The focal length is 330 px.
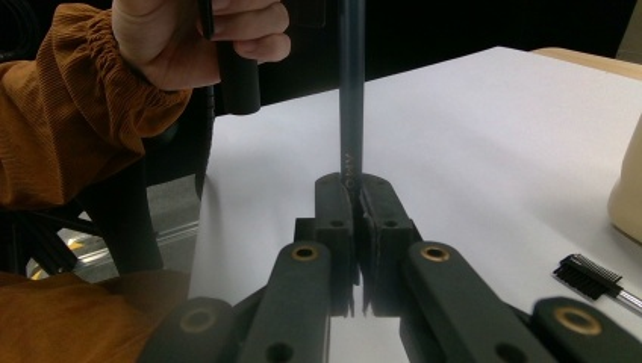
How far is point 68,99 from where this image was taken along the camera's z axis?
26.1 cm

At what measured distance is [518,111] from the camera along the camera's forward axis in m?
0.36

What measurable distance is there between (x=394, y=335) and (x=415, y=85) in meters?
0.38

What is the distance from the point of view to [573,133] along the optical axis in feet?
1.01

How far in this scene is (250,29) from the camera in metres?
0.20

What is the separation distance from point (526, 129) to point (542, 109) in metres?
0.05

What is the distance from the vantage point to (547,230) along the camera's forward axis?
0.22 meters

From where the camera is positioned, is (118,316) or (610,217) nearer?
(610,217)

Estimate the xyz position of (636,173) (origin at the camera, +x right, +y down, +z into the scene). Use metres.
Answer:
(0.178, -0.004, 0.184)

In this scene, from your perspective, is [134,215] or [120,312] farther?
[134,215]

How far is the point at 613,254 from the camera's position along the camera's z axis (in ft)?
0.65

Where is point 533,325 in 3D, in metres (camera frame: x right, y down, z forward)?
(0.036, 0.025, 0.055)

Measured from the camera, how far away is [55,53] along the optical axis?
24.6cm

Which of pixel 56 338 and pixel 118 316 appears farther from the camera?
pixel 118 316

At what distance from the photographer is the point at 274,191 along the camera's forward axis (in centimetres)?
32.1

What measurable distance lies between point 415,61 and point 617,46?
2.374 ft

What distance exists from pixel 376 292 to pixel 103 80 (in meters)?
0.26

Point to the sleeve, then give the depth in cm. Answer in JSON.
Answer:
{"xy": [67, 114], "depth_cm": 26.5}
